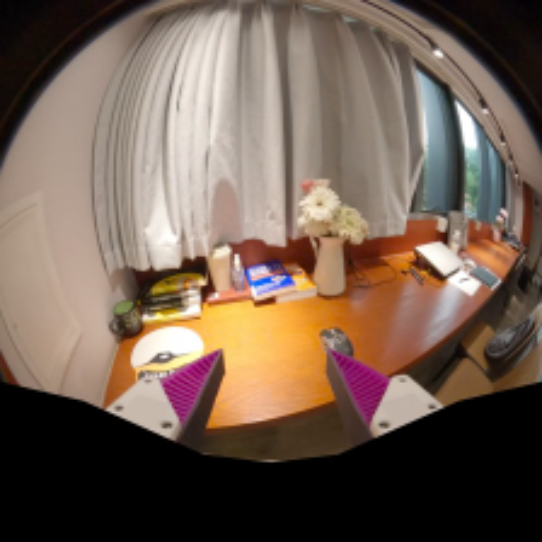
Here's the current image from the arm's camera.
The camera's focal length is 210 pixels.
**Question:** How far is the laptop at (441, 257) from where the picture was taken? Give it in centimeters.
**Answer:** Estimated at 83.5 cm.

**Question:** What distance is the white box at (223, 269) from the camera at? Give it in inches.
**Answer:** The depth is 28.3 in.

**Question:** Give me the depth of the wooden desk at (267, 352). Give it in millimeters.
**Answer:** 524 mm.

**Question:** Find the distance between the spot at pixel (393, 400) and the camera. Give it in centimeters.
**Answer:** The depth is 7.4 cm.

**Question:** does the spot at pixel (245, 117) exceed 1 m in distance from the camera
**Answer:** No

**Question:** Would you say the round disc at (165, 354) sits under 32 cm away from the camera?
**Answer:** No

